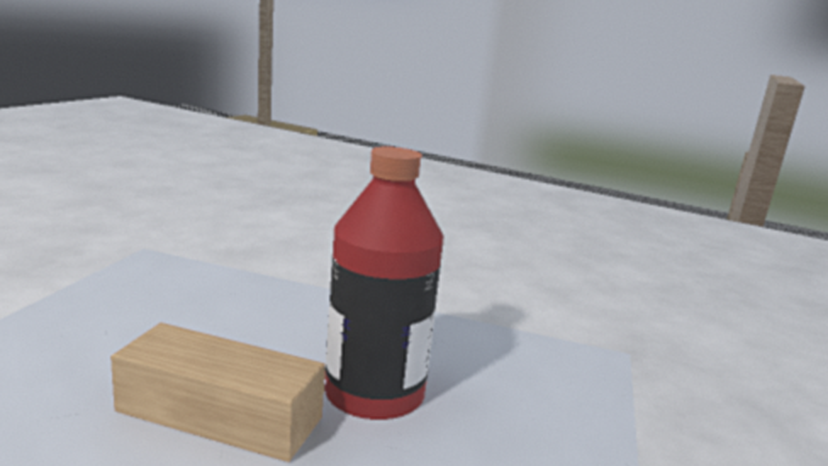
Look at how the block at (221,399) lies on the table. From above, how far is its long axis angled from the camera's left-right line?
16°.

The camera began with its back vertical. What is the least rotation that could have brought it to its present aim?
20°.

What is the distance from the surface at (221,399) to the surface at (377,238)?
12.5 centimetres.

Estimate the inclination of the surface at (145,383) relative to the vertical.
0°.

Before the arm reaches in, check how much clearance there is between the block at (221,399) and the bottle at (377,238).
1.4 centimetres.

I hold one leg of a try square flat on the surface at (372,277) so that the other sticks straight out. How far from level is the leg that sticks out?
1°.

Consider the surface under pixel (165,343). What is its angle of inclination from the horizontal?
0°.

